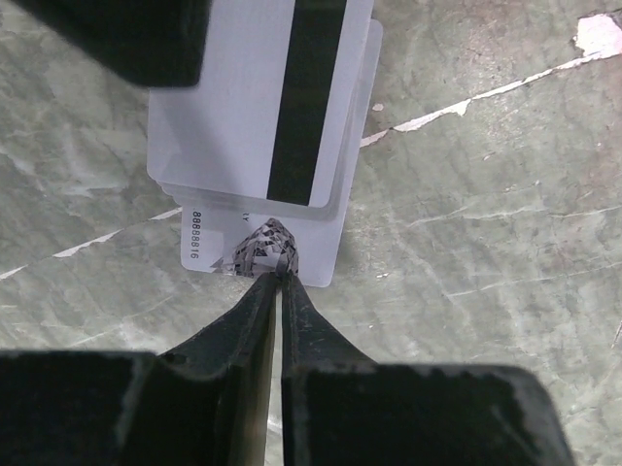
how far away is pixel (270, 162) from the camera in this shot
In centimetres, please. Pixel (270, 162) sits about 12.2 centimetres away.
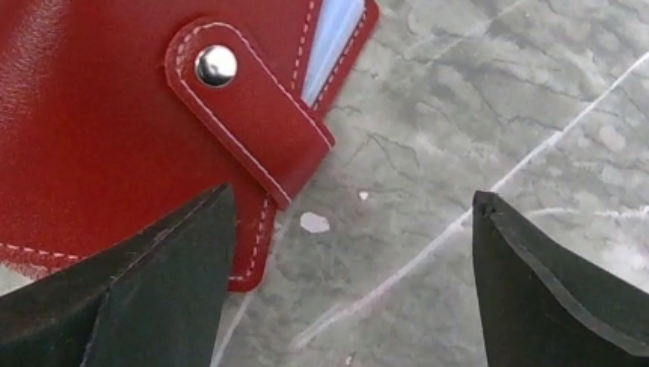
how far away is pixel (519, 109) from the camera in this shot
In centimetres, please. Pixel (519, 109) sits about 19.2 centimetres away.
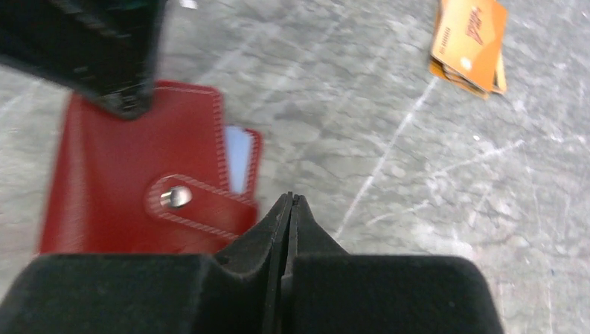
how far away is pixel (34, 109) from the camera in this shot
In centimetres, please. Pixel (34, 109) sits about 14.2 centimetres away.
